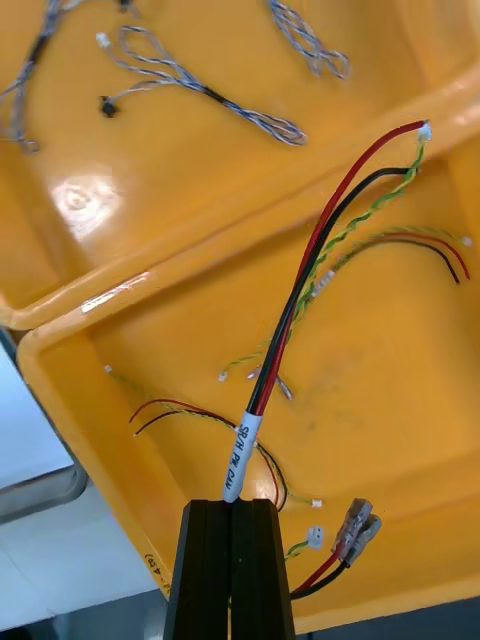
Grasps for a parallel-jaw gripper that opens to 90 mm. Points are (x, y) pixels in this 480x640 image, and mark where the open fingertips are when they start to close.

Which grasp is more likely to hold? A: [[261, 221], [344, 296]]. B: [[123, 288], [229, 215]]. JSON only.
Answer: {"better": "A", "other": "misses"}

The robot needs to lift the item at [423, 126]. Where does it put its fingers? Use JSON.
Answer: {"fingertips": [[281, 293], [368, 181]]}

